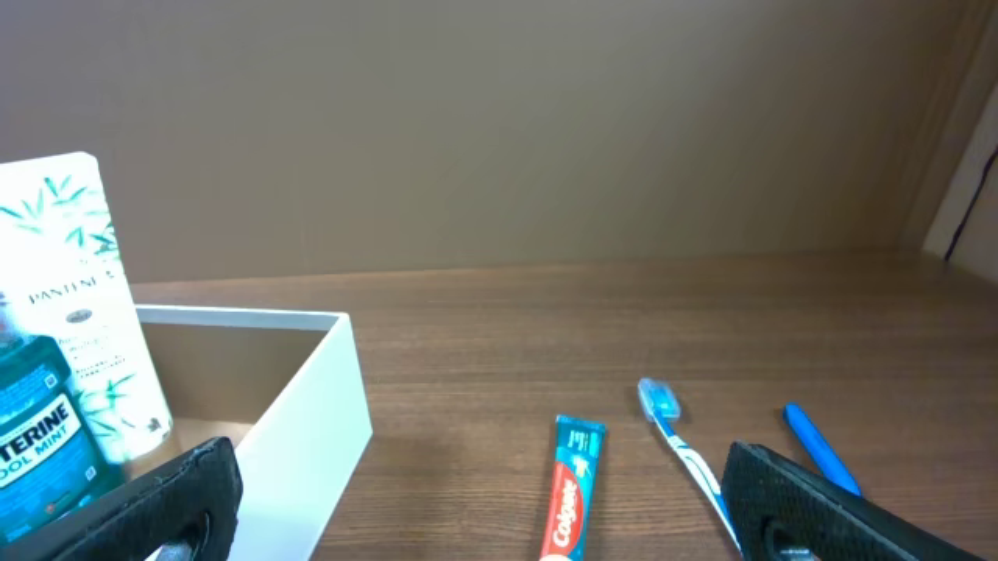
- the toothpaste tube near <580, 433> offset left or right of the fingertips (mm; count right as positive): 58
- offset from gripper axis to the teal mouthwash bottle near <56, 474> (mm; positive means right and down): -231, 132
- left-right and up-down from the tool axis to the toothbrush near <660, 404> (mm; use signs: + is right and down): 121, 168
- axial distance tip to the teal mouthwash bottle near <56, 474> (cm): 12
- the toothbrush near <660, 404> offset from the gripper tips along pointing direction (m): 0.23
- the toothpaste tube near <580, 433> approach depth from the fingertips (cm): 20
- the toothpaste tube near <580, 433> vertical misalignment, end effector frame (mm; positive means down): 170
